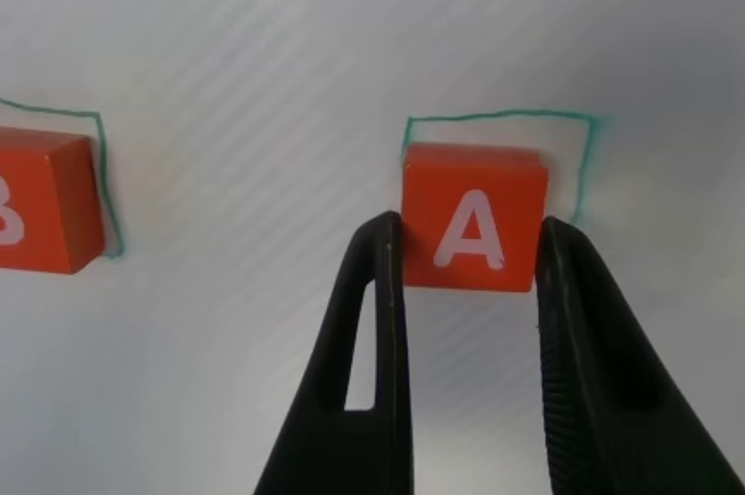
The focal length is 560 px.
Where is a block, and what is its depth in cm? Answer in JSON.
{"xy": [6, 179], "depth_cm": 11.6}
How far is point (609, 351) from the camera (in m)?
0.090
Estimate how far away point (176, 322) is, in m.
0.147
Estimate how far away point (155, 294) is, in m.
0.144
